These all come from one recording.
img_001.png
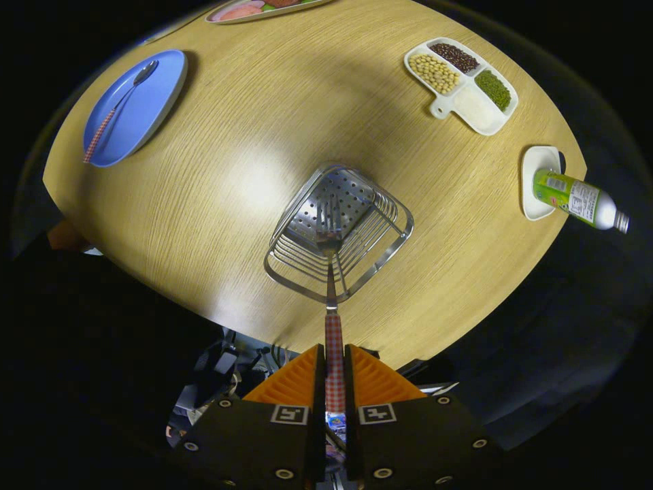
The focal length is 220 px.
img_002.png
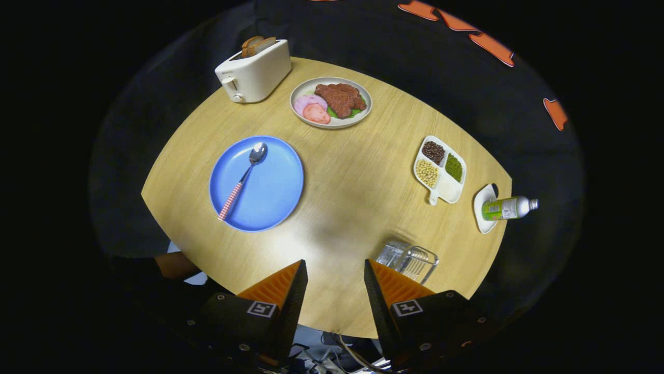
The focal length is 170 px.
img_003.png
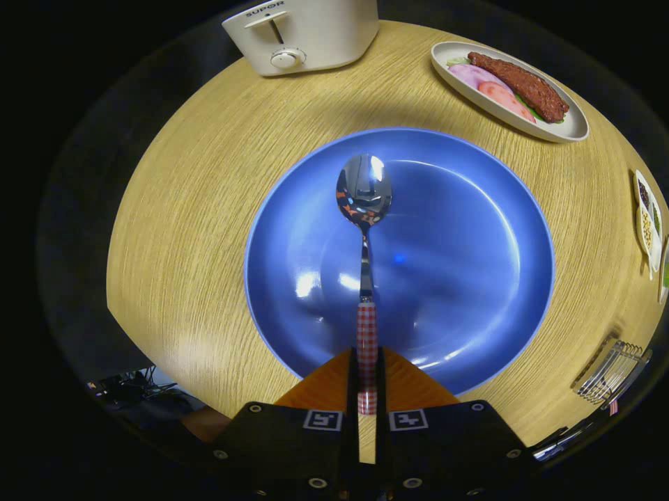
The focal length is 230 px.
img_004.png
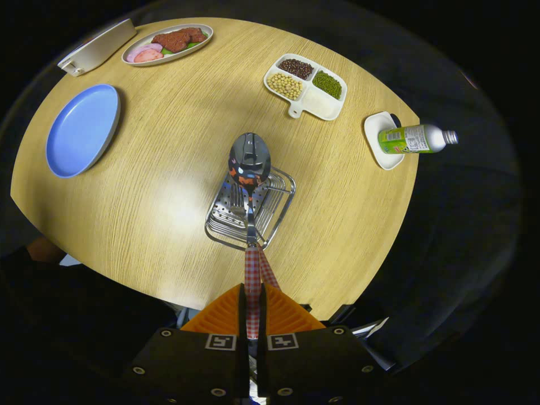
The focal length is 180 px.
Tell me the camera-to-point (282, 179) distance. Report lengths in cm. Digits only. 28.5
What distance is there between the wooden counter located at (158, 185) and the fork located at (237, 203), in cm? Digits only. 12.5
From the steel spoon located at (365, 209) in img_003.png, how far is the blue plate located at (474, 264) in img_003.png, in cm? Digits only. 8.8
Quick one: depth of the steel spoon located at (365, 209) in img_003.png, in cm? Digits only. 14.7
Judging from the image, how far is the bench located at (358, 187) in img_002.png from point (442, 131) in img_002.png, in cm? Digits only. 32.5
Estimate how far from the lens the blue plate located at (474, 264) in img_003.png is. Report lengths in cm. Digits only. 13.6
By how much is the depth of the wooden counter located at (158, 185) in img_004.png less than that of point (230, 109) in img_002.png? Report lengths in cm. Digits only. 11.5
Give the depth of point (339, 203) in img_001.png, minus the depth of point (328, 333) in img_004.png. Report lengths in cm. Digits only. 16.6
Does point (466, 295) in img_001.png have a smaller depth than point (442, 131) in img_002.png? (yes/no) yes
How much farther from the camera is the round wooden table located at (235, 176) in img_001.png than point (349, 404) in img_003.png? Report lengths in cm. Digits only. 13.7
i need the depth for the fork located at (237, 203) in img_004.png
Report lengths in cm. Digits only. 26.6
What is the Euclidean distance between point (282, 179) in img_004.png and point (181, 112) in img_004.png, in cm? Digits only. 20.4
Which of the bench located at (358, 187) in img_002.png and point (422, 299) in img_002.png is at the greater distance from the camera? bench located at (358, 187) in img_002.png
